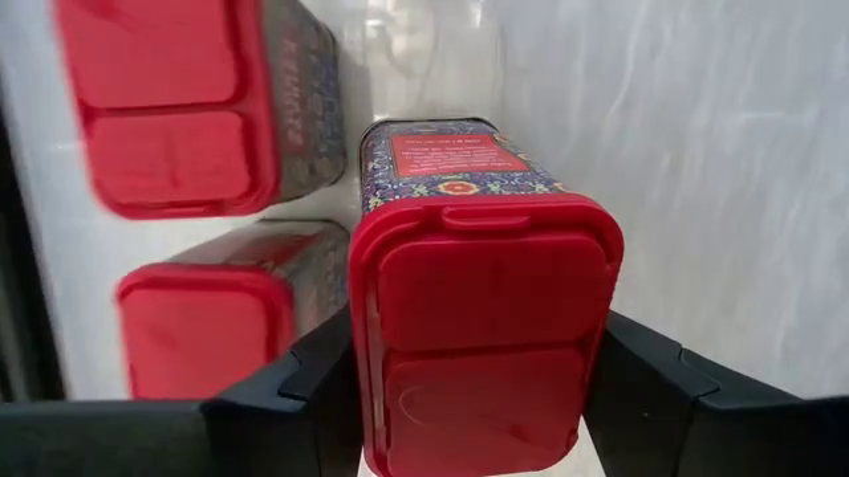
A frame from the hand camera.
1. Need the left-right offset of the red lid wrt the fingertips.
To be in line with the red lid, the fingertips should slide 17 mm left.
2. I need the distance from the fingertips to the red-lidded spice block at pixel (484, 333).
The Euclidean distance from the gripper fingertips to the red-lidded spice block is 37 mm.
